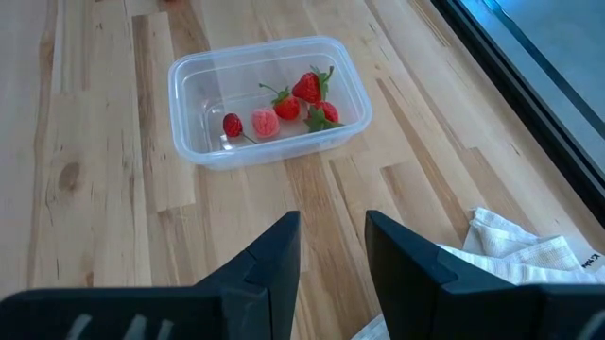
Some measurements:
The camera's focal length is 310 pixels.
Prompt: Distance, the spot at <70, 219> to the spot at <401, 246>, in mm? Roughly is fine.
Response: 297mm

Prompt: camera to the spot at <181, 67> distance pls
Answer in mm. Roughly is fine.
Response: 288mm

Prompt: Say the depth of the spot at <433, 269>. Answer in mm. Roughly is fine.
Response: 64mm

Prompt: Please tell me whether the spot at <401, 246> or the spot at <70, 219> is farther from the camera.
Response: the spot at <70, 219>

